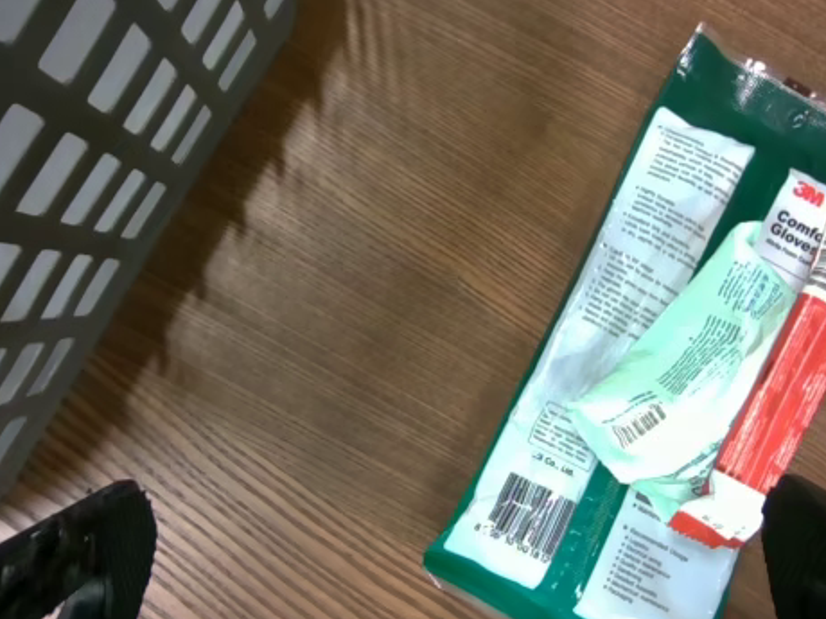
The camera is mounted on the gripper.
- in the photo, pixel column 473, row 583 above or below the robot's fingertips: below
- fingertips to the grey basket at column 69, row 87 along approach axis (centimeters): 10.8
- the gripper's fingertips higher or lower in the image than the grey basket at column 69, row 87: lower
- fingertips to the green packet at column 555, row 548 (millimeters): 196
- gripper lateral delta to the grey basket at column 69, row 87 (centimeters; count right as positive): -11.4
